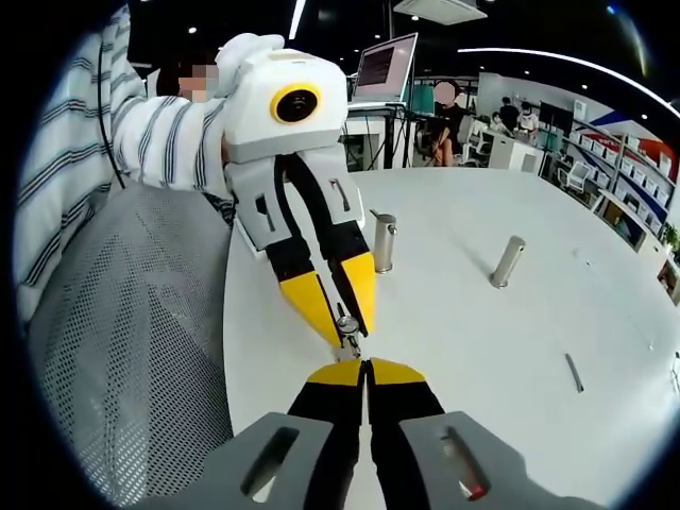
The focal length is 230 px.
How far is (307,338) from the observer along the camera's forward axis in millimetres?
188

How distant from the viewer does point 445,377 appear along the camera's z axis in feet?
0.51

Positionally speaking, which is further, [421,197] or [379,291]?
[421,197]

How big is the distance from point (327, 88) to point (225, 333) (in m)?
0.22

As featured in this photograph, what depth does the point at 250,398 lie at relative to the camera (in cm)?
13.9

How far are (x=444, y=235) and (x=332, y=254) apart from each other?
0.24m

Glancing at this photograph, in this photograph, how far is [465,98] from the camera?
3963 millimetres

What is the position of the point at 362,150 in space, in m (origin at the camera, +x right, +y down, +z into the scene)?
(0.091, -1.186, 2.229)

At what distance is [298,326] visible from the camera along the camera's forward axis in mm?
197

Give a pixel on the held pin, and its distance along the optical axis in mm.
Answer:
(347, 322), 125 mm

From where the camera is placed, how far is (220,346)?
20.4 cm

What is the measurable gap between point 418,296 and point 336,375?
6.07 inches

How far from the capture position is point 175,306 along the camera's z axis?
0.17 m

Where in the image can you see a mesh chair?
(118, 352)

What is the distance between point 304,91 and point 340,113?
3.0cm

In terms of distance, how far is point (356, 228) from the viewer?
13.5 centimetres

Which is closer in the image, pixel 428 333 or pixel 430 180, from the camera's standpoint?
pixel 428 333

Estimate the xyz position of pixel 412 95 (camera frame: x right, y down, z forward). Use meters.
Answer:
(0.467, -1.323, 1.404)

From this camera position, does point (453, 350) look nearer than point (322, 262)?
Yes
